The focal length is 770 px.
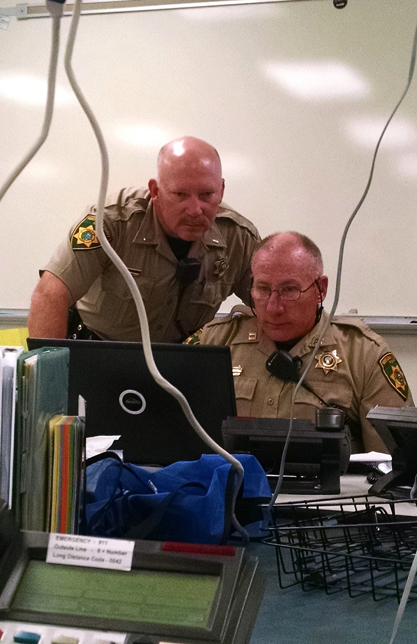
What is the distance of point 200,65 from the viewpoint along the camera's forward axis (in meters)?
3.28

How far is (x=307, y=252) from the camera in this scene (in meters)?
2.17

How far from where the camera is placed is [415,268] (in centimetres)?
305

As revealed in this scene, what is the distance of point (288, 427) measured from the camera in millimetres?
1365

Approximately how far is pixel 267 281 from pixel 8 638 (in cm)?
169

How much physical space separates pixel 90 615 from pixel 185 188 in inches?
80.5

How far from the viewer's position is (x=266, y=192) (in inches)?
127

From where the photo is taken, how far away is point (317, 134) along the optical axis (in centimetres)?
314

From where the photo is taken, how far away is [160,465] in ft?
4.58

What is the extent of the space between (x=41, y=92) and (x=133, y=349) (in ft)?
8.03

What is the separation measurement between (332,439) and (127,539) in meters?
0.83

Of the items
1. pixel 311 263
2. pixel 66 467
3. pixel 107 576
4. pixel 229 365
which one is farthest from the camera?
pixel 311 263

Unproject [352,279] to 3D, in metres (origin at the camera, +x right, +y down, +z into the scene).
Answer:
(0.59, -0.17, 3.12)

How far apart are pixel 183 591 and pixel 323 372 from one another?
1.66 m

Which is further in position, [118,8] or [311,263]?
[118,8]

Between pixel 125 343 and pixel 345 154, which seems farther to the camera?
pixel 345 154

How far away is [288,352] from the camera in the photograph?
2121mm

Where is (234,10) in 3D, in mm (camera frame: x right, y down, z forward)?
(109, -1310, 3219)

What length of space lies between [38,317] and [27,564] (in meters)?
1.99

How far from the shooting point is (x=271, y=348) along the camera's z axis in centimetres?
218

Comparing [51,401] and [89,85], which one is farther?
[89,85]

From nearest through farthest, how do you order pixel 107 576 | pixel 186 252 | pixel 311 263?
pixel 107 576, pixel 311 263, pixel 186 252

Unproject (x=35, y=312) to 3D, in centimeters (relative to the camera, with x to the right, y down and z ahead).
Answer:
(-56, -3, 249)
